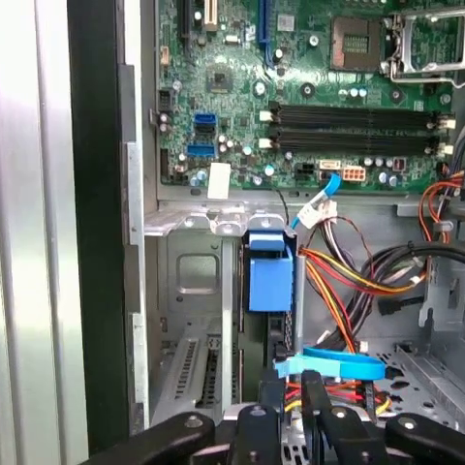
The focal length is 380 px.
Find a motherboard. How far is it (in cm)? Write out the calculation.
Pixel: (278, 91)
Opposite edges: (159, 96), (451, 96)
Size in the image = 451 - 159 = 292 px
Physical size ≈ 24.1 cm
Distance from the camera = focal length · physical size / size in the image = 380 · 24.1 / 292 = 31.4 cm
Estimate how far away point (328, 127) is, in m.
0.31
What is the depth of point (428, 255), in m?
0.29
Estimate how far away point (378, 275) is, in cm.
30.1
